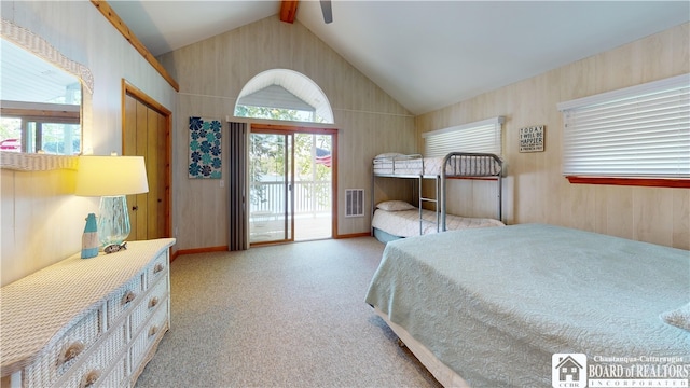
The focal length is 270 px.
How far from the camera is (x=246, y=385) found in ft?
5.12

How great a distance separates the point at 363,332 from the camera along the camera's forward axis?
2.08 metres

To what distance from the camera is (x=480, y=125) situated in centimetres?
397

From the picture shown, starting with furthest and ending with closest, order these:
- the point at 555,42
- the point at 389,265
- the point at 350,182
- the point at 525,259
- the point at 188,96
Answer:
the point at 350,182
the point at 188,96
the point at 555,42
the point at 389,265
the point at 525,259

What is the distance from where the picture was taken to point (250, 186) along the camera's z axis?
14.7 feet

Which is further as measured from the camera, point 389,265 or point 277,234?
point 277,234

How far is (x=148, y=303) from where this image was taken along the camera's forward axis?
172 centimetres

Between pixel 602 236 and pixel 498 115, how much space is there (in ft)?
6.52

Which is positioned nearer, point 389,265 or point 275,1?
point 389,265

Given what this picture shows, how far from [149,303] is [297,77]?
437cm

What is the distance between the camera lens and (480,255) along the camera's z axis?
180 cm

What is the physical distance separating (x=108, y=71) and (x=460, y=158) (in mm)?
3648

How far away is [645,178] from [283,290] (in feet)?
11.4

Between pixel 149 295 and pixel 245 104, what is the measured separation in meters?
4.94

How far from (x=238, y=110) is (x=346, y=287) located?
4044 millimetres

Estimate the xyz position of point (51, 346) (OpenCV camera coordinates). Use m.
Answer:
(-0.90, 0.47, 0.83)

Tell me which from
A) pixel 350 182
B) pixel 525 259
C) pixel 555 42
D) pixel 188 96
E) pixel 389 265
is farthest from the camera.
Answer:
pixel 350 182

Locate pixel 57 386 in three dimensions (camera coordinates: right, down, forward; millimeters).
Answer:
(-986, 661, 939)

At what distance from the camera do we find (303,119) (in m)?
6.19

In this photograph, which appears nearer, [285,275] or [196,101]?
[285,275]

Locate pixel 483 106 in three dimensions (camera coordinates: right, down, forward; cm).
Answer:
(202, -128, 398)

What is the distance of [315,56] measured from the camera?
15.7 ft

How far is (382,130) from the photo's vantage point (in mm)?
5293
